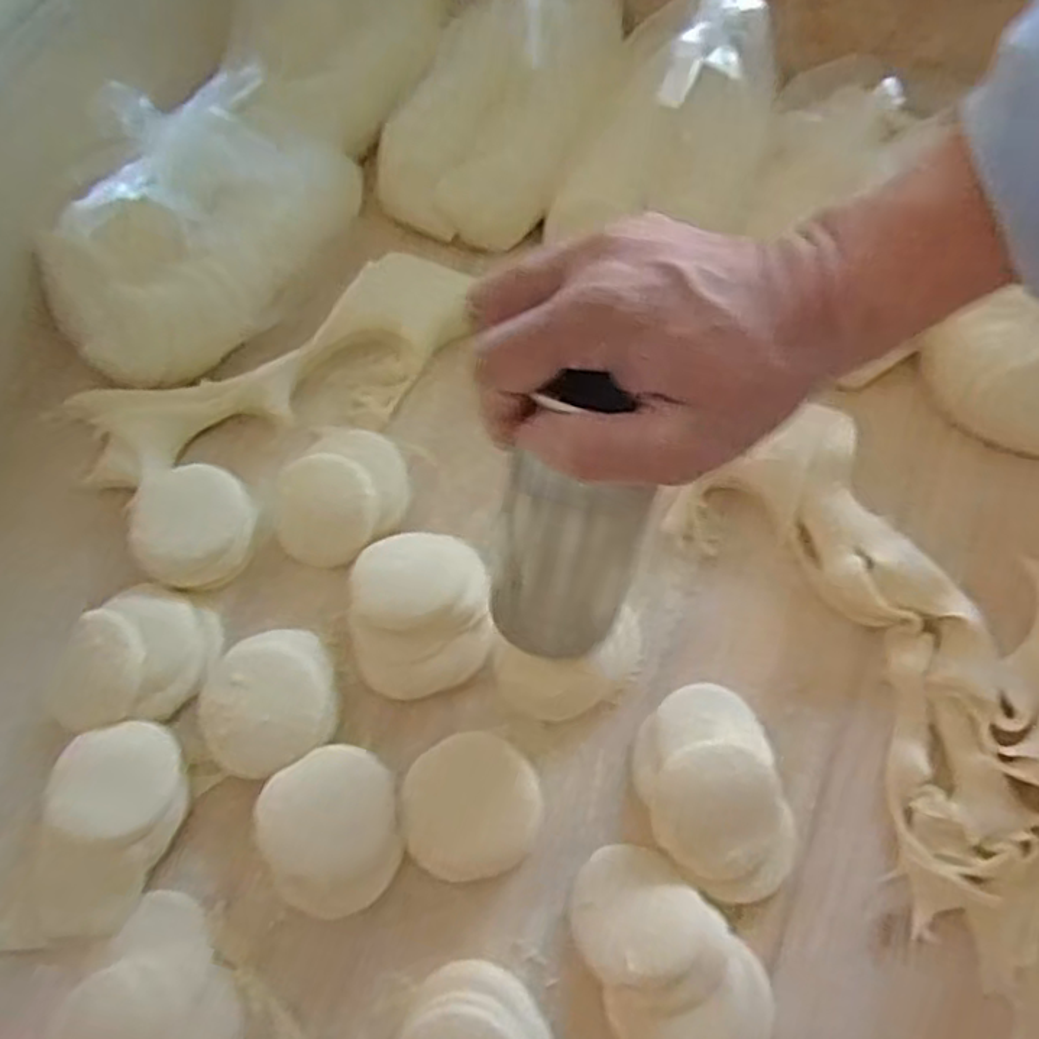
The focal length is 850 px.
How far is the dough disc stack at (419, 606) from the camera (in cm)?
43.3
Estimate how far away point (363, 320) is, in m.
0.486
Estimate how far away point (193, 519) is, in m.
0.444
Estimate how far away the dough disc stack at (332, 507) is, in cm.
46.1
